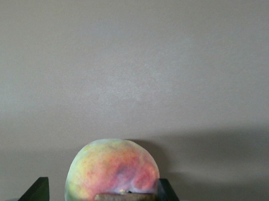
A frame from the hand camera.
The separation between the fingertips and the peach at pixel (112,179) measures 0.036 m.
